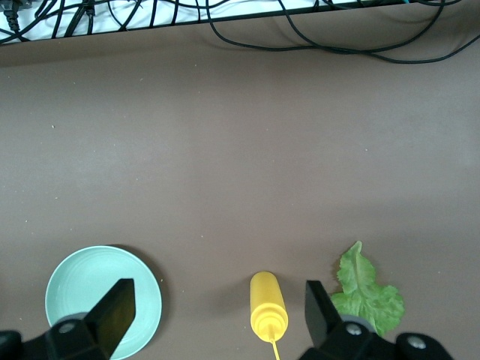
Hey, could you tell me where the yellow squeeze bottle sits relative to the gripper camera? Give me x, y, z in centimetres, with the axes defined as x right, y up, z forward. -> (3.3, -16.7, 35.2)
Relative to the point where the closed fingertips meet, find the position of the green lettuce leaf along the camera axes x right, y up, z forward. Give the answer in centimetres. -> (22.5, -14.0, 32.1)
